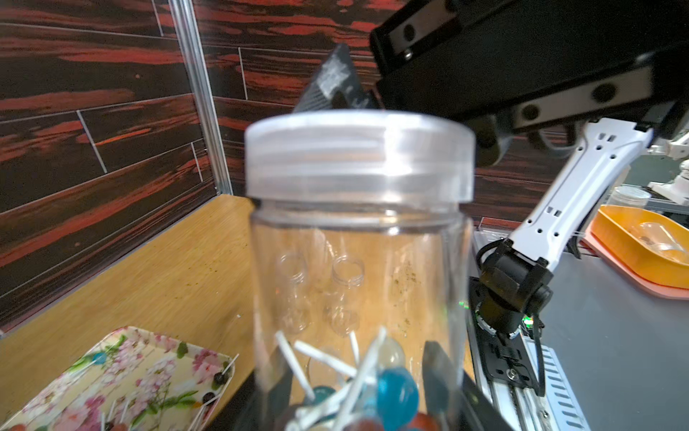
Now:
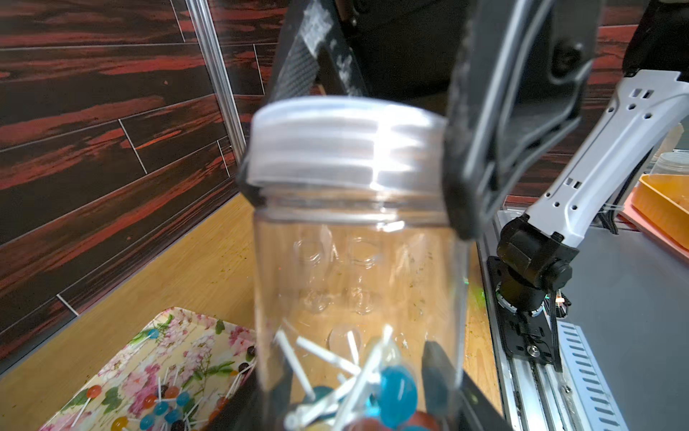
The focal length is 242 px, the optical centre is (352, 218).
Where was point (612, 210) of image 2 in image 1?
[575, 236]
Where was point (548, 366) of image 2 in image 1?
[526, 390]
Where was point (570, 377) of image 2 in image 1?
[546, 401]
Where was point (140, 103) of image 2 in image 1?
[105, 96]
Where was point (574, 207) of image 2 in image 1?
[555, 234]
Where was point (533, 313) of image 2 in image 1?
[511, 335]
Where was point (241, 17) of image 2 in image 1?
[227, 19]
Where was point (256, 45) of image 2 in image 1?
[242, 49]
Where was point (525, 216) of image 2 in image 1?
[508, 240]
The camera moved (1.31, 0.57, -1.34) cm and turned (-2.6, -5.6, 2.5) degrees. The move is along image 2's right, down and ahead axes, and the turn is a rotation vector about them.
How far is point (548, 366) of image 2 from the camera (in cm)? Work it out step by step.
Match in image 1: (526, 390)
Lens distortion: small, but non-square pixels can throw off triangulation
Depth ≈ 34.3 cm
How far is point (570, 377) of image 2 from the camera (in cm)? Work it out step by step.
Match in image 1: (546, 401)
Lens distortion: small, but non-square pixels can throw off triangulation
Depth ≈ 33.2 cm
